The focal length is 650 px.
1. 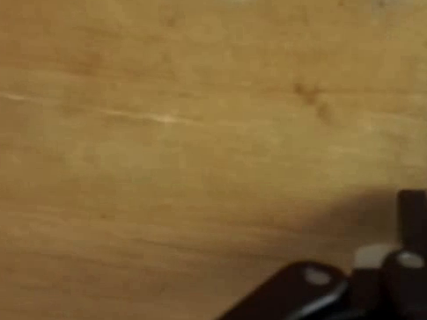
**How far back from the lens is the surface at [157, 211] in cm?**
17.9 cm.

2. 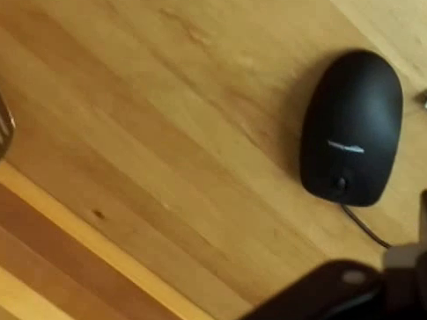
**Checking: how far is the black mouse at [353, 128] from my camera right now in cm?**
37.3 cm.

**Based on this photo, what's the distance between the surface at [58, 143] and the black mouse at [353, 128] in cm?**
22.8 cm.

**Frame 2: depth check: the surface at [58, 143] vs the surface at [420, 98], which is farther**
The surface at [58, 143].

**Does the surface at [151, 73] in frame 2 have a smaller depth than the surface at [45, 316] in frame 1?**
No.

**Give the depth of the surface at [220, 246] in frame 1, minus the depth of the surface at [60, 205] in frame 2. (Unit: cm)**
-34.9 cm.

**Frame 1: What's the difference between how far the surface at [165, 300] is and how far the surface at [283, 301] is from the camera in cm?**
8.3 cm.

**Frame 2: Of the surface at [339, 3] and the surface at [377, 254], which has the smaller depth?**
The surface at [339, 3].

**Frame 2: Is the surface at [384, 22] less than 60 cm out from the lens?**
Yes.

